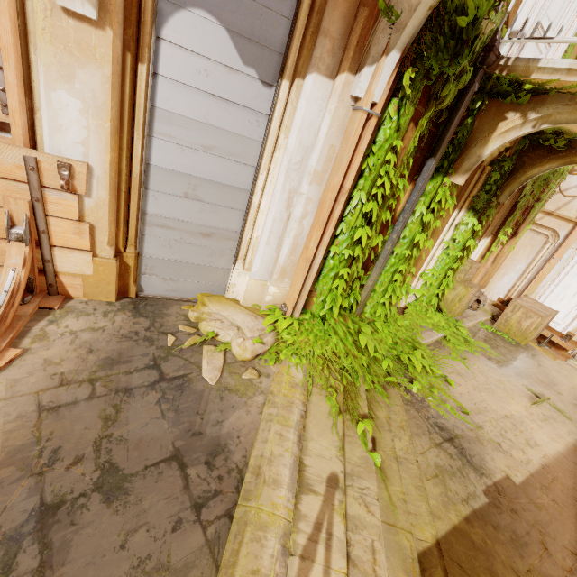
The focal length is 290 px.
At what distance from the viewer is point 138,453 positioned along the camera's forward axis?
223 cm

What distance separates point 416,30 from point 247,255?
2.91 m

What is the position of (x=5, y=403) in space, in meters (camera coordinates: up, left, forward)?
(-0.89, 2.20, 2.24)

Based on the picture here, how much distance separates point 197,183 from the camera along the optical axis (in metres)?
3.35

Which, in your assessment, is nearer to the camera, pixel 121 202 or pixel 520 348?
pixel 121 202

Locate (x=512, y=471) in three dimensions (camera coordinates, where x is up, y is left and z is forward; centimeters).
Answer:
(-251, -308, 397)

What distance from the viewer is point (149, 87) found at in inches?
108

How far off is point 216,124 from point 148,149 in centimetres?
77

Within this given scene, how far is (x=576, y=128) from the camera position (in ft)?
14.9

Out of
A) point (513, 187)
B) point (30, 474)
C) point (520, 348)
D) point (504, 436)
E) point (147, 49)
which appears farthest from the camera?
point (520, 348)

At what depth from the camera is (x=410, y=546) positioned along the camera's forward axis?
2.59 metres

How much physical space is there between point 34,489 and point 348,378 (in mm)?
3150

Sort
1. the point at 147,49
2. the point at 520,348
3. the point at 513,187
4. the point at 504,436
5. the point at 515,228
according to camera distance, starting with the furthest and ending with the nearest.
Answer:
1. the point at 515,228
2. the point at 520,348
3. the point at 513,187
4. the point at 504,436
5. the point at 147,49

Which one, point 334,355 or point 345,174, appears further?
point 334,355

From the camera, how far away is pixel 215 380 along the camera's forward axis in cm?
303

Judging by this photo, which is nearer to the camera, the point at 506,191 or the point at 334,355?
the point at 334,355

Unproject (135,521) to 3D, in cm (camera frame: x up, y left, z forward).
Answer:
(-152, 100, 188)

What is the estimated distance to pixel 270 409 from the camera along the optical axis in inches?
114

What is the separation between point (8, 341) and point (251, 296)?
2527 millimetres

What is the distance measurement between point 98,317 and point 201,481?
2190 mm

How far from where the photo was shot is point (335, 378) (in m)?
3.61

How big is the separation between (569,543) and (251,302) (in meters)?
4.71

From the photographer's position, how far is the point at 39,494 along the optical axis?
1851 millimetres
